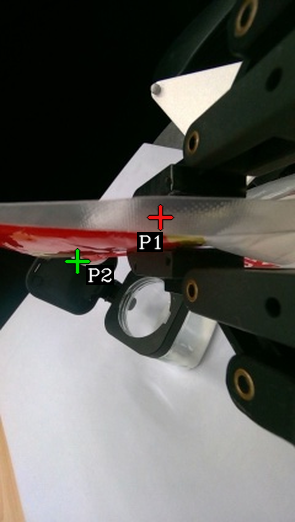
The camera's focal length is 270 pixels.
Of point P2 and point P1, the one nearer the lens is point P1.
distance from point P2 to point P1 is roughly 17 cm
